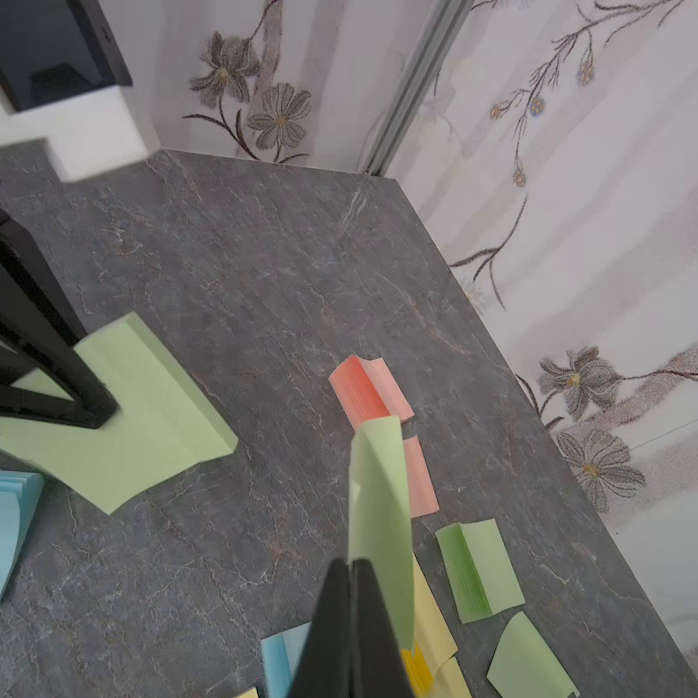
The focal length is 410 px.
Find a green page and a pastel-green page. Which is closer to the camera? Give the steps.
Green page: at (531, 682), depth: about 38.4 cm
Pastel-green page: at (164, 431), depth: about 18.8 cm
Comparison: 18.8 < 38.4
Answer: pastel-green page
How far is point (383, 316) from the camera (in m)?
0.580
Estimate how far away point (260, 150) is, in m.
0.670
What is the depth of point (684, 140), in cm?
42.9
